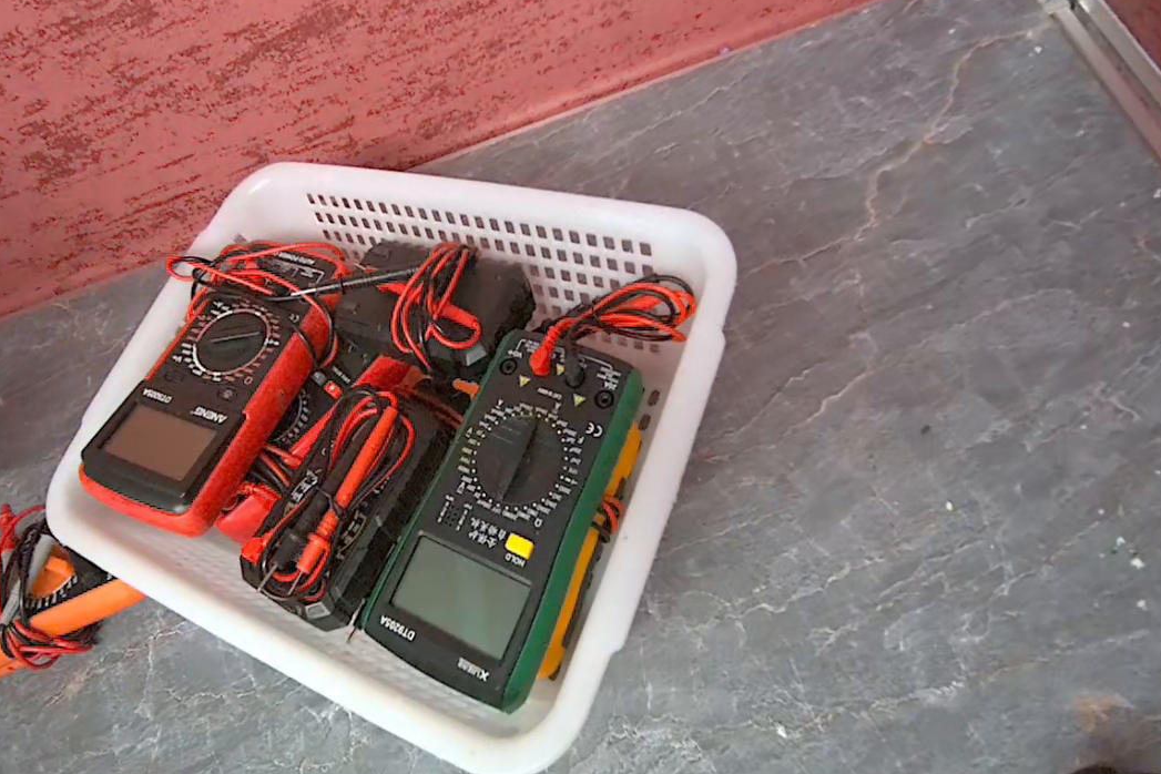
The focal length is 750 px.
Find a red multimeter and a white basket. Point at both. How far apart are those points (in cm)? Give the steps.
Red multimeter: pixel (169, 455), depth ≈ 41.2 cm
White basket: pixel (582, 242), depth ≈ 41.3 cm
Offset across the image ≈ 25.3 cm
Depth offset = 41.3 - 41.2 = 0.1 cm
Distance = sqrt(offset across the image^2 + depth offset^2) = sqrt(25.3^2 + 0.1^2) = 25.3 cm
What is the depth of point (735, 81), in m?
0.55
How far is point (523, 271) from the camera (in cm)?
43.4
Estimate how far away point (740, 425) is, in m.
0.43
